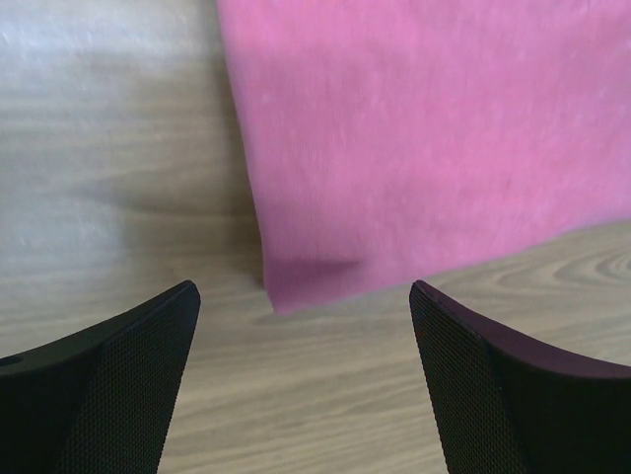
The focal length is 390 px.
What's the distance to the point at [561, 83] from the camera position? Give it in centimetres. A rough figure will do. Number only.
16
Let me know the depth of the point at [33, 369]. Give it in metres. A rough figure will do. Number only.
0.07
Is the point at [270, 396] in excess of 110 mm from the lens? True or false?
true
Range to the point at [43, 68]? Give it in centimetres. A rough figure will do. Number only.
13
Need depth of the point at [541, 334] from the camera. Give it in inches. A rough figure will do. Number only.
10
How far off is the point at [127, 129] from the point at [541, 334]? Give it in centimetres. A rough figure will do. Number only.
27
